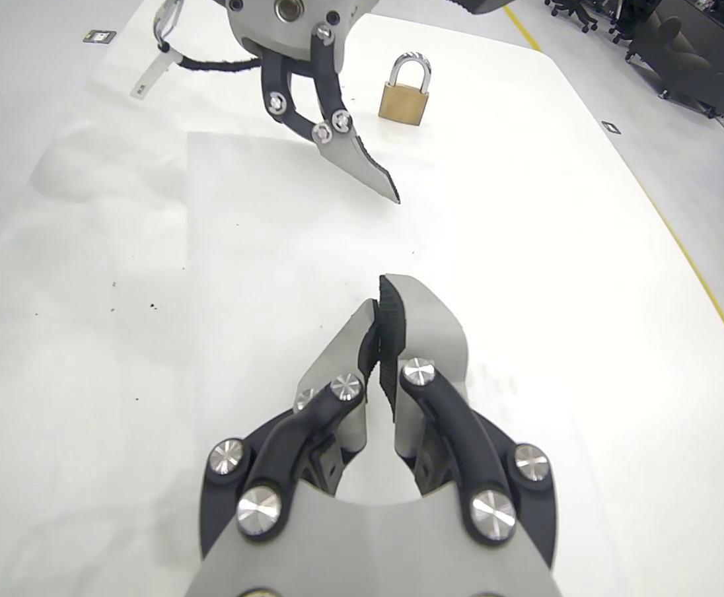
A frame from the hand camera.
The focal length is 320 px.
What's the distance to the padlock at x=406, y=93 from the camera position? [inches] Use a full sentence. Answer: The camera sees the padlock at x=406, y=93 at a depth of 11.9 inches.
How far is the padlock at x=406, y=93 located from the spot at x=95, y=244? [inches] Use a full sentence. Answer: The distance separating the padlock at x=406, y=93 and the spot at x=95, y=244 is roughly 11.7 inches.
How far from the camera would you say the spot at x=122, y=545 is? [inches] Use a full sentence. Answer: From where the picture was taken, the spot at x=122, y=545 is about 5.2 inches away.
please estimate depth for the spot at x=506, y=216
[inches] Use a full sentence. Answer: The spot at x=506, y=216 appears at a camera distance of 11.1 inches.
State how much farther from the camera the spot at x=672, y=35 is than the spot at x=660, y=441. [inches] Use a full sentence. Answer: The additional distance from the camera to the spot at x=672, y=35, beyond the spot at x=660, y=441, is 84.1 inches.
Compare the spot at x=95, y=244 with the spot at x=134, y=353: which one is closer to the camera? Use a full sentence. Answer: In this photo, of the spot at x=95, y=244 and the spot at x=134, y=353, the one closer to the camera is the spot at x=134, y=353.
